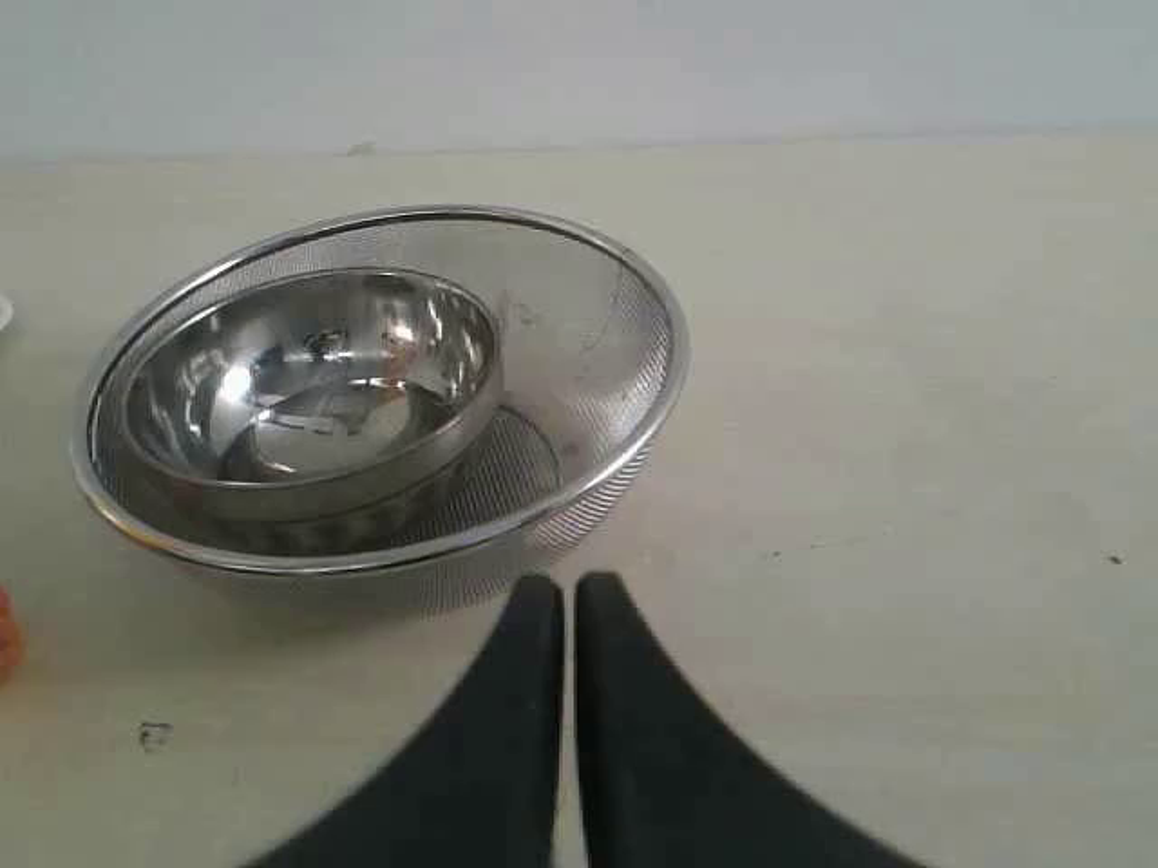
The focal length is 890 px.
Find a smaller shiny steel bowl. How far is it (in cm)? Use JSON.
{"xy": [322, 393], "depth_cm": 33.5}
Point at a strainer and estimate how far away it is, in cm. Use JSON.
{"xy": [592, 330], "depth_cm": 35.5}
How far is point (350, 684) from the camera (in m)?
0.275
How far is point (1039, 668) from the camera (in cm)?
26.4
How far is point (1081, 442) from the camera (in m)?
0.337
